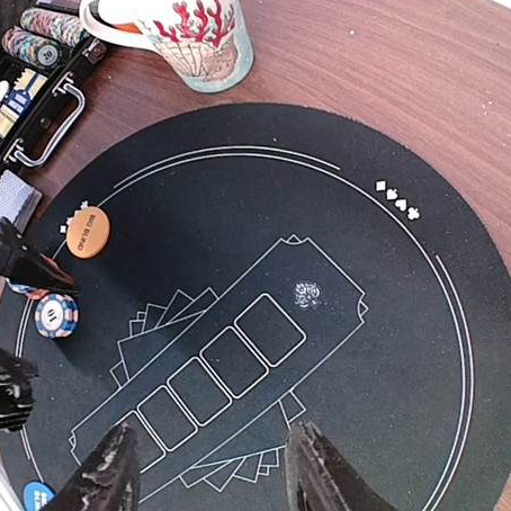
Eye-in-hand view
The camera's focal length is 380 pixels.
From the camera's point of view, which way should the gripper move to reach the orange disc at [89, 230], left or right?
=> Left
Which direction, right or left, do you sweep the orange disc to get it farther from the gripper, as the camera sees it?
=> Left
